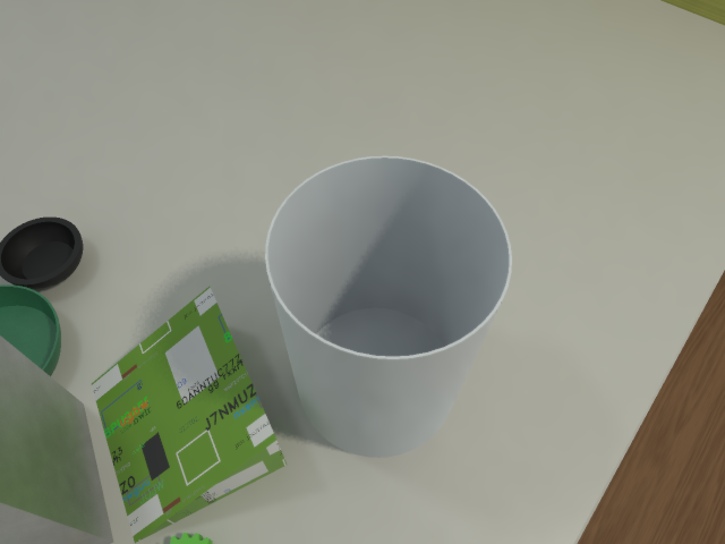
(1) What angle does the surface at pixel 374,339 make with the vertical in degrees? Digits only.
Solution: 90
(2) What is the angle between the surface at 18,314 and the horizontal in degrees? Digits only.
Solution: 0
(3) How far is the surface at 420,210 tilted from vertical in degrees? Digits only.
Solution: 0
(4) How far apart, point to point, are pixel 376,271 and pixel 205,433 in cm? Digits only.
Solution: 15.1
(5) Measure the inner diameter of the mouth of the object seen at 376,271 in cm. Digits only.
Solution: 11.2
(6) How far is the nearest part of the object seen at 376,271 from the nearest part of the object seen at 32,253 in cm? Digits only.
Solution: 18.7
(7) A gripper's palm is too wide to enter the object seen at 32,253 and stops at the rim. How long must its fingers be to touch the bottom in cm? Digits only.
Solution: 1.7
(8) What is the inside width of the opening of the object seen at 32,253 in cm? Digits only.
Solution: 5.4
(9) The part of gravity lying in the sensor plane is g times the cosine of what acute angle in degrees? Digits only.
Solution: 57
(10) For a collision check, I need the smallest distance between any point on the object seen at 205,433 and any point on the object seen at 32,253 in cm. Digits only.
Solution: 8.5
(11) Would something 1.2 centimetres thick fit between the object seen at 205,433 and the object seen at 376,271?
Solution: Yes.
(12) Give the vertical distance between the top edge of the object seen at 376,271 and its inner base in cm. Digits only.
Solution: 16.0
